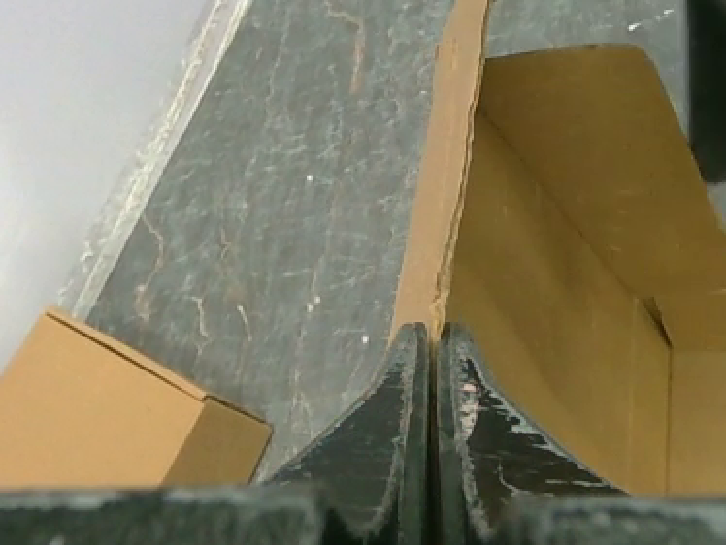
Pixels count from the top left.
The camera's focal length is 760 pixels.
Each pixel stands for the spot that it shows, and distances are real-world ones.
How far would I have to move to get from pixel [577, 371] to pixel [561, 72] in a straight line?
I'd say 11.7 cm.
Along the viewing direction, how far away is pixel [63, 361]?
Maybe 52.0 cm.
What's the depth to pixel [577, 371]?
28.2 cm from the camera.
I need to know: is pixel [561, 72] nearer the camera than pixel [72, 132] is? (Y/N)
Y
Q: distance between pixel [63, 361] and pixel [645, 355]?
Just about 37.1 cm.
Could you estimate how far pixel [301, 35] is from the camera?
66.4 cm, roughly.
